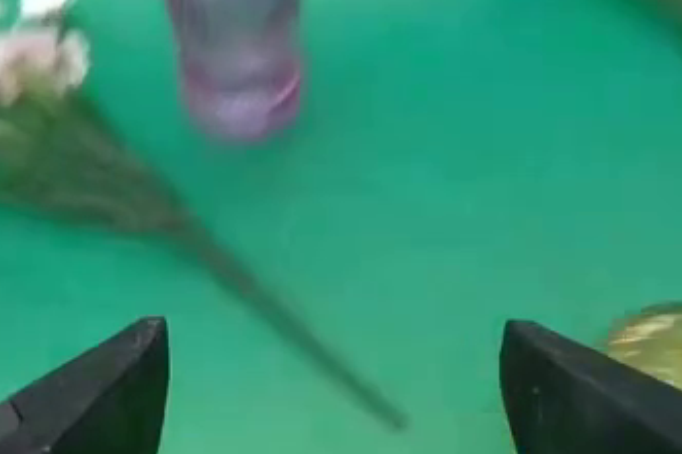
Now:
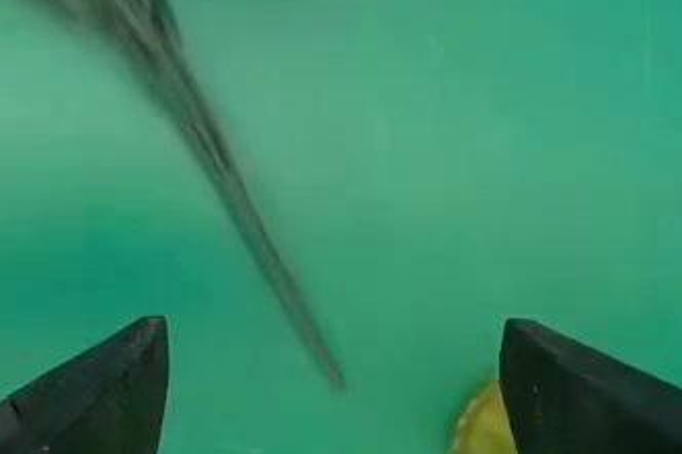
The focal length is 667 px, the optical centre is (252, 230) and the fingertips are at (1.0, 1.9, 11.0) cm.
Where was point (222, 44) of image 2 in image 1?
[228, 209]
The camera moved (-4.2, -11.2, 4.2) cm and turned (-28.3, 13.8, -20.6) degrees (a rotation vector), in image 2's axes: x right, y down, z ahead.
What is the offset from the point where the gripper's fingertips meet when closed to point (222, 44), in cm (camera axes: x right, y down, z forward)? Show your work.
Same point in image 1: (228, 209)
Lens distortion: small
Without the rotation = (228, 209) rotated by (28.3, -13.8, 20.6) degrees = (125, -201)
Shift in y = -201 - 44 = -245 px
Pixels from centre = -201 - 230 = -431 px
Depth = (focal length × move down - pixels from centre × move ahead) / shift = (667 × (-11.2) - (-431) × 4.2) / (-245) = (-7470.4 - (-1810.2)) / (-245) = -5660.2 / (-245) = 23.1 cm
Right of the camera = (x - centre x) × depth / focal length = (222 - 252) × 23.1 / 667 = -1.0 cm
Down from the camera = (y - centre y) × depth / focal length = (44 - 230) × 23.1 / 667 = -6.4 cm
Offset = (right, down, depth) - fingertips = (-1.0, -6.4, 23.1) - (1.0, 1.9, 11.0) = (-2.0, -8.3, 12.1) cm
If I closed now, would that point be between the fingertips? no
